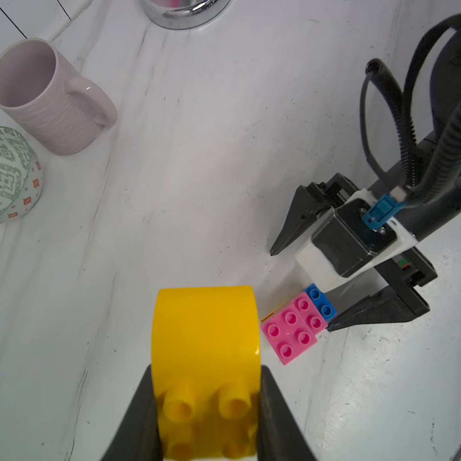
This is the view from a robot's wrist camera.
[request] Can you confirm whether the lilac mug is narrower than 5 centimetres?
(A) No
(B) Yes
[reply] A
[request] Select right or left: which way should the lilac mug move to be centred horizontally in this photo?
(A) left
(B) right
[reply] B
